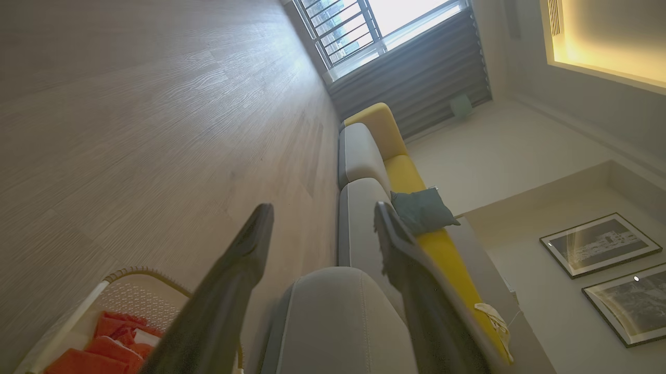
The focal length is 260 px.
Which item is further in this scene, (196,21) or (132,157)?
(196,21)

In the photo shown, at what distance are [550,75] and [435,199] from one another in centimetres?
188.6

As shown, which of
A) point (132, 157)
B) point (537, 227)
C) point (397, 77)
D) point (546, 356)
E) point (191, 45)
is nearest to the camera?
point (132, 157)

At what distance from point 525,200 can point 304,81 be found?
224.6cm

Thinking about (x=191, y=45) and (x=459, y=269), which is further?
(x=459, y=269)

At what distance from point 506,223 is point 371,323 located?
221.5 centimetres

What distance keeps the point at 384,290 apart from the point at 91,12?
4.403 ft

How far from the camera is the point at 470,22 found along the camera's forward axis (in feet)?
9.53

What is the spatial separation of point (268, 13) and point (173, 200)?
2.17m

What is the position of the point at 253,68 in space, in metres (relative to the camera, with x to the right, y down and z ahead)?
(-0.444, -0.640, 1.452)

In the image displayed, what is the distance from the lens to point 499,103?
128.46 inches

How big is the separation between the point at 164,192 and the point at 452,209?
2355mm

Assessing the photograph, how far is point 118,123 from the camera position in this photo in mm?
597

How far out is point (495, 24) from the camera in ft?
9.35

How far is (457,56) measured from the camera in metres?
3.12

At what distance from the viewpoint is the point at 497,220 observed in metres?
2.30

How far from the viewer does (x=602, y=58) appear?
1906 mm

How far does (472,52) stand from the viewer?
3086 millimetres

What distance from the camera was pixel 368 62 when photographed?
319.1cm

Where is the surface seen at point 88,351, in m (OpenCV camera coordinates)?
(-0.363, 0.258, 0.359)

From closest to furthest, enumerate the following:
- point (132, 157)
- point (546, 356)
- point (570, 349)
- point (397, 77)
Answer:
point (132, 157) → point (546, 356) → point (570, 349) → point (397, 77)

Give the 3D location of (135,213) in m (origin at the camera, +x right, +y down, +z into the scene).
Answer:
(-0.432, 0.074, 0.553)
